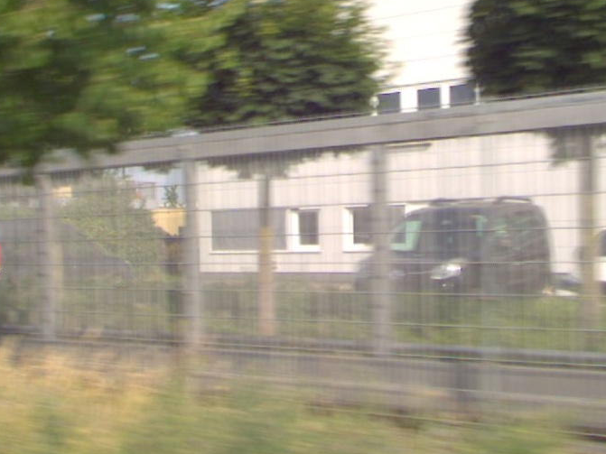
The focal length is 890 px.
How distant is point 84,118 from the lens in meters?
4.35

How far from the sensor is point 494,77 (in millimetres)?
7436

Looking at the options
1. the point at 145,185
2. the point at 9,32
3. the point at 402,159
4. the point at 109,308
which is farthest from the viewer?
the point at 109,308

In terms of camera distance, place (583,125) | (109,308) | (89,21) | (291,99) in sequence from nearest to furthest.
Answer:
(89,21) → (583,125) → (291,99) → (109,308)

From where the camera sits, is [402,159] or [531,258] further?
[402,159]

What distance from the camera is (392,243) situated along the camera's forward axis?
249 inches

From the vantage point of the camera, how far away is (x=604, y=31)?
6.57 metres

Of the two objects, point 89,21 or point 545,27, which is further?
point 545,27

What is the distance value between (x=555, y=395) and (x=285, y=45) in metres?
4.03

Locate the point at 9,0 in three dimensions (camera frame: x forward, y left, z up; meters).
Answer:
(3.93, 1.29, 0.96)

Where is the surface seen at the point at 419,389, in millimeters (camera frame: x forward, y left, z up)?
(6034, -799, -1069)

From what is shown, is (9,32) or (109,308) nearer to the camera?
(9,32)

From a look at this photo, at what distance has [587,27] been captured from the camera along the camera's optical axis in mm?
6629

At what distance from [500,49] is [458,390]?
9.20ft

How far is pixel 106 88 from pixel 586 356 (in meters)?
3.96

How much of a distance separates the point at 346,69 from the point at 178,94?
3.66 meters

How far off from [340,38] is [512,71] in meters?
1.88

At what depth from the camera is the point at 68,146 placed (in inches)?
178

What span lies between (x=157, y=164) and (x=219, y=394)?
191 cm

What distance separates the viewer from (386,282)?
20.6ft

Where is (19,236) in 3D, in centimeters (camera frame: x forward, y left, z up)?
(843, 268, -9)

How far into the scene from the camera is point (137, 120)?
4.72 m

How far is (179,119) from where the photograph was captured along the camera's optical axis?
17.0ft
